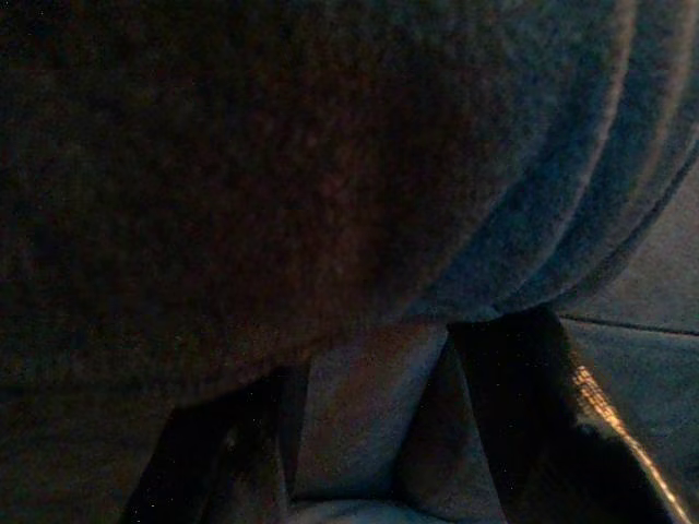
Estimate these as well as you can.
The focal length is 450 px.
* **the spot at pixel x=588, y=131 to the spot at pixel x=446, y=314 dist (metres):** 0.031
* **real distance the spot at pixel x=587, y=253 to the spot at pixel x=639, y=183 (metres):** 0.012
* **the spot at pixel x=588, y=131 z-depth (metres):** 0.056
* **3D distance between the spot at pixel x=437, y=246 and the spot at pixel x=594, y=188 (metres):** 0.025
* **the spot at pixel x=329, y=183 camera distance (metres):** 0.054
